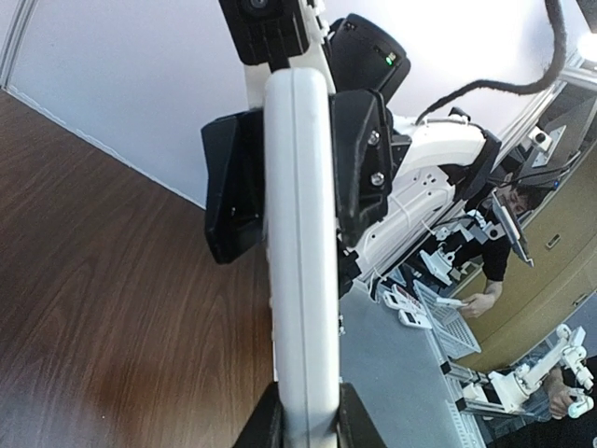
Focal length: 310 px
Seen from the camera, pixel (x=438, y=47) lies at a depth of 50.4 cm.
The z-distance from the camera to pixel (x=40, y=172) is 35.1 cm.
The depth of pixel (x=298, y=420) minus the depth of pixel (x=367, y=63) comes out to -12.6 cm.
